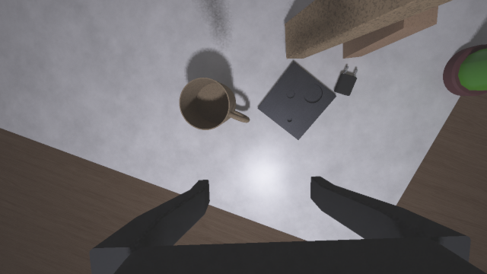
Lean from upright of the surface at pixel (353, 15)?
24°
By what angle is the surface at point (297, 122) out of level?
0°
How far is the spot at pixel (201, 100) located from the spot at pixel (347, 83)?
12 inches
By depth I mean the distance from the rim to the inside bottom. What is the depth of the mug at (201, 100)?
3 inches
